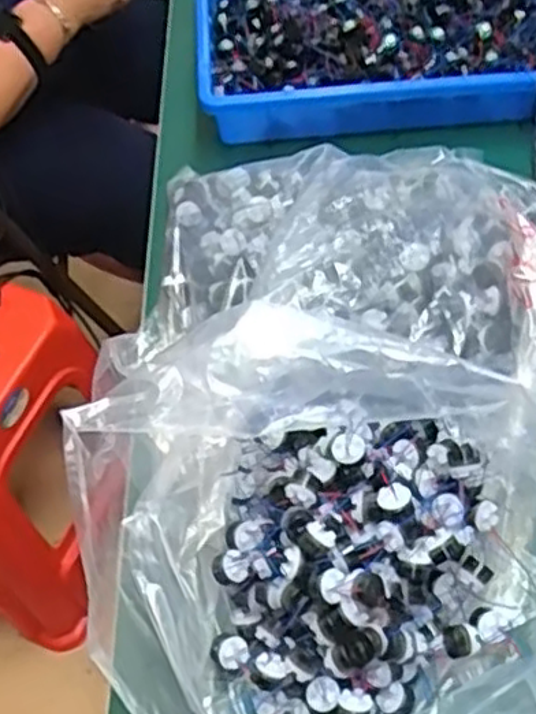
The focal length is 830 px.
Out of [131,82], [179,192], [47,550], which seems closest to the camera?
[179,192]

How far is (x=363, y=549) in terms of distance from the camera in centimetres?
52.5

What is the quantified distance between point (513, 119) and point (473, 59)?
7.0cm

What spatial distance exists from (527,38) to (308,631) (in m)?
0.62

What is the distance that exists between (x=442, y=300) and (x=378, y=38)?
15.95 inches

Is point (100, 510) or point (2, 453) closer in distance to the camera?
point (100, 510)

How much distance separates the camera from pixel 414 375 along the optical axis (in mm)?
490

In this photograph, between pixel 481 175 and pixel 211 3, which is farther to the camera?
pixel 211 3

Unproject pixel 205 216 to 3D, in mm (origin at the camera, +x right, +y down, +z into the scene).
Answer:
(-52, -118, 725)

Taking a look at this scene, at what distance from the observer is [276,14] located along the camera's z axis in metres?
0.92

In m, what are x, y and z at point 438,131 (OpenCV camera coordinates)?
(0.170, -0.222, 0.840)

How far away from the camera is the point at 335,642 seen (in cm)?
50.8

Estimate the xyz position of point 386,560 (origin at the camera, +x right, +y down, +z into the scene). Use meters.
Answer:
(0.076, 0.130, 0.521)

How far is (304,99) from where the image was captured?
81.8cm

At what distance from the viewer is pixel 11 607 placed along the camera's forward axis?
1.28m

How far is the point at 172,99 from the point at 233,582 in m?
0.56

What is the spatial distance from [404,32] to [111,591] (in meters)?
0.60

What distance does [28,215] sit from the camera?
1.30 m

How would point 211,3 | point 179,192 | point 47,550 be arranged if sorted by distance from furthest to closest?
point 47,550
point 211,3
point 179,192

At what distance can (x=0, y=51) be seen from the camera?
1.09 m

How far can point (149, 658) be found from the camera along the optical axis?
0.54 metres

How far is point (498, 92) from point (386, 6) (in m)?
0.16

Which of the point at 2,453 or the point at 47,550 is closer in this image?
the point at 2,453
